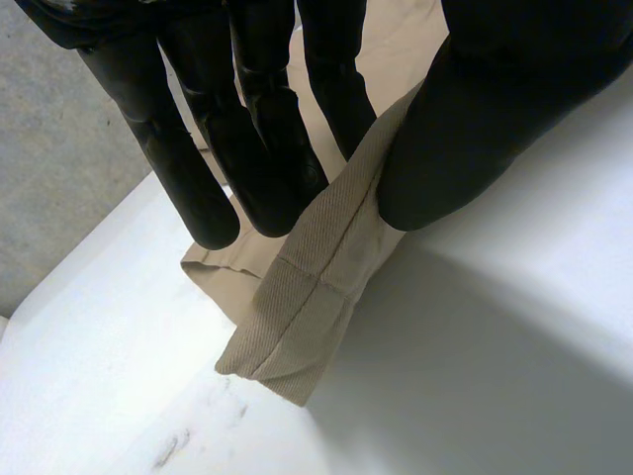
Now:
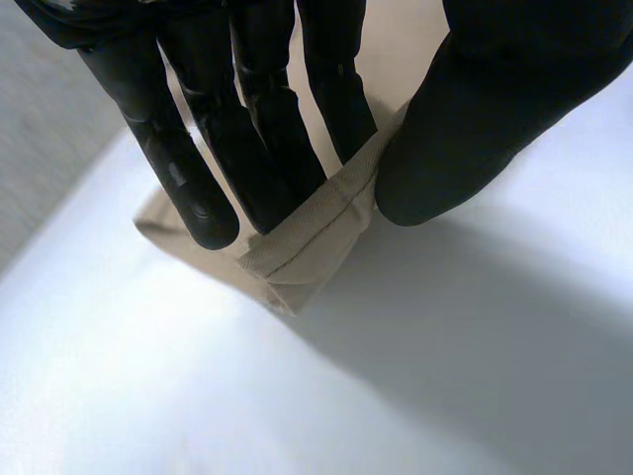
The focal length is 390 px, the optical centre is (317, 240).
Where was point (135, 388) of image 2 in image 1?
[187, 343]
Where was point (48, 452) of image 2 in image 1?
[106, 393]
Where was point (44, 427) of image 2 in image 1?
[102, 373]
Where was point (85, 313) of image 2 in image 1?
[145, 283]
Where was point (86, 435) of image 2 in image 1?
[140, 380]
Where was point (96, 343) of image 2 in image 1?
[153, 307]
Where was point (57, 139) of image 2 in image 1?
[133, 136]
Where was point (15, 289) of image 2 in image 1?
[81, 264]
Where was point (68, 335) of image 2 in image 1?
[128, 301]
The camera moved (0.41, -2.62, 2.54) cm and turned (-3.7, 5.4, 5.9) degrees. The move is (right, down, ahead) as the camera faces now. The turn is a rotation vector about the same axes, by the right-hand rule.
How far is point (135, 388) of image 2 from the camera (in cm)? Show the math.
Same point in image 1: (187, 343)
Lens distortion: small
With the camera's turn undone = (187, 343) rotated by (3.7, -5.4, -5.9) degrees = (158, 335)
Parallax in y = 335 − 388 = -53 px
Pixels from centre = 335 − 240 = 95 px
Depth = (focal length × move down − pixels from centre × move ahead) ÷ parallax = (390 × (-2.62) − 95 × 2.54) ÷ (-53) = (-1021.8 − 241.3) ÷ (-53) = -1263.1 ÷ (-53) = 23.8 cm
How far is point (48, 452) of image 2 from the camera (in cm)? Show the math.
Same point in image 1: (106, 393)
Lens distortion: small
With the camera's turn undone = (106, 393) rotated by (3.7, -5.4, -5.9) degrees = (79, 395)
Parallax in y = 395 − 452 = -57 px
Pixels from centre = 395 − 240 = 155 px
Depth = (focal length × move down − pixels from centre × move ahead) ÷ parallax = (390 × (-2.62) − 155 × 2.54) ÷ (-57) = (-1021.8 − 393.7) ÷ (-57) = -1415.5 ÷ (-57) = 24.8 cm
